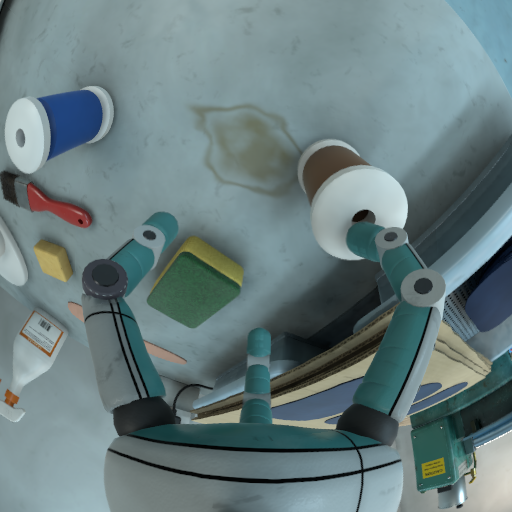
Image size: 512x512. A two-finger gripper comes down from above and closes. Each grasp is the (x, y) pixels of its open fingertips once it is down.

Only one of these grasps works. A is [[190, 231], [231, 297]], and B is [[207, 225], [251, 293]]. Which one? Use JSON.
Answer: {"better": "A", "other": "slips"}

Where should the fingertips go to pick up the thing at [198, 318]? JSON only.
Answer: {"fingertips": [[175, 243], [242, 285]]}

